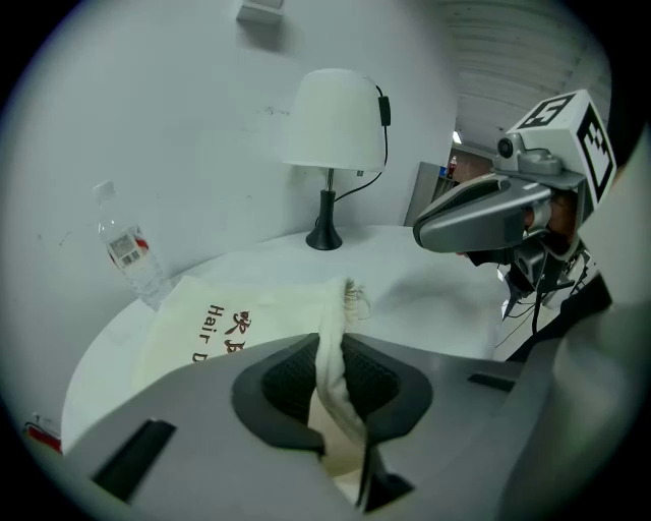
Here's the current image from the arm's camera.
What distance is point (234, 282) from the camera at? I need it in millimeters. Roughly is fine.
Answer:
Depth: 273 mm.
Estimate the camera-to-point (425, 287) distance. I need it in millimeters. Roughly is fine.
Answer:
298 mm from the camera.
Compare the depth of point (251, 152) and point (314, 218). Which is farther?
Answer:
Point (314, 218).
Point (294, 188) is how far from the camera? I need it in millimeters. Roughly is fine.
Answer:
384 mm.
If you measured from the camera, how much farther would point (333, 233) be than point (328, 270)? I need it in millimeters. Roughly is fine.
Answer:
About 71 mm.
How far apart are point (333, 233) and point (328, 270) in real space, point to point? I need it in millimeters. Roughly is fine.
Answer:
117 mm
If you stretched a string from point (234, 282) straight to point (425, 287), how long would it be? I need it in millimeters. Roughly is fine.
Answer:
Best guess: 398 mm.
